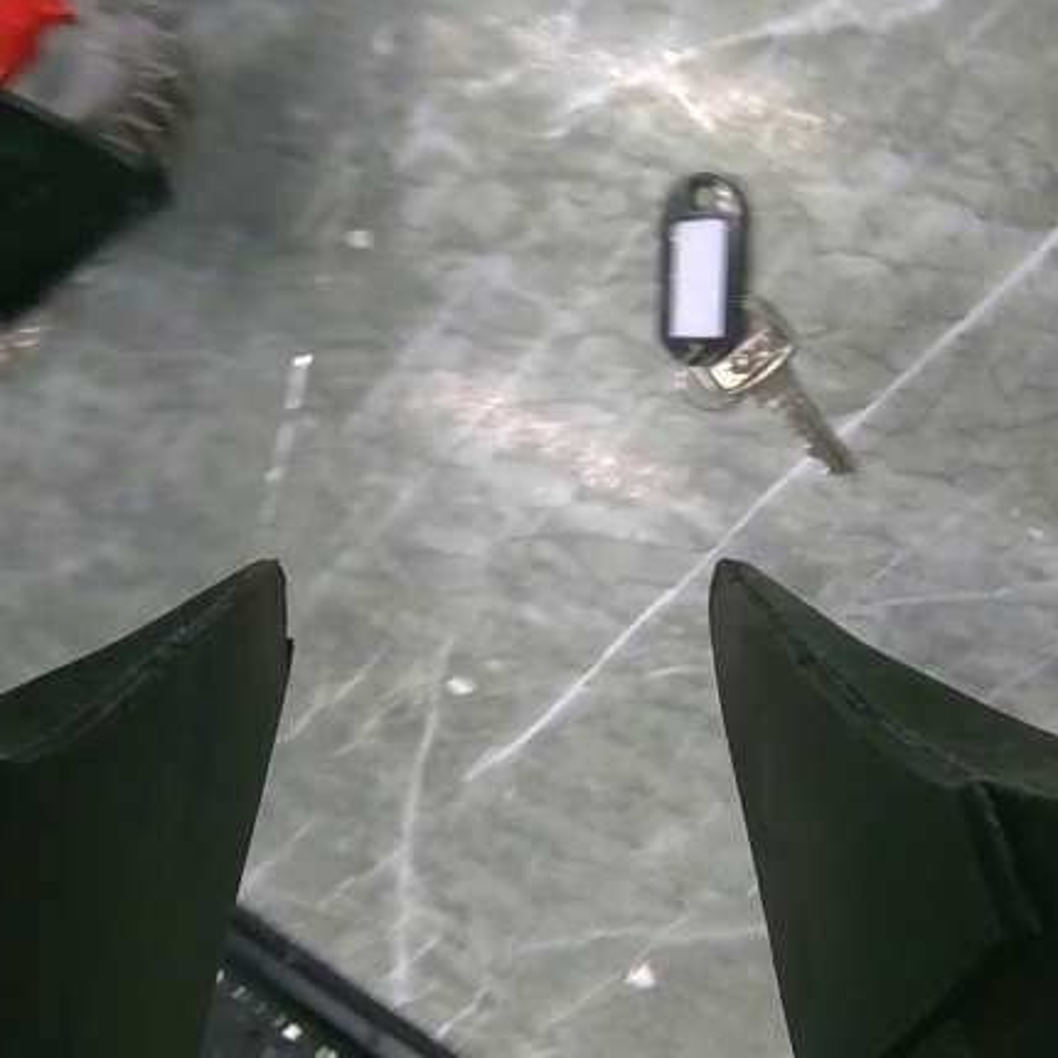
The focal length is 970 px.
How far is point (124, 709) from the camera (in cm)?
9.1
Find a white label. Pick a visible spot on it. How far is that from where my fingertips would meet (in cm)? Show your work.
Where the fingertips would meet: pixel (495, 583), depth ≈ 14.9 cm
White label: pixel (700, 244), depth ≈ 24.8 cm
Ahead = object depth − fingertip depth = 24.8 − 14.9 = 9.9 cm
Right of the fingertips ≈ 4.9 cm
Down from the fingertips ≈ -7.4 cm
Distance = √(ahead² + right² + down²) = √(9.9² + 4.9² + (-7.4)²) = 13.3 cm
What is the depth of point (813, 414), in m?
0.25
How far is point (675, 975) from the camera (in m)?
0.30
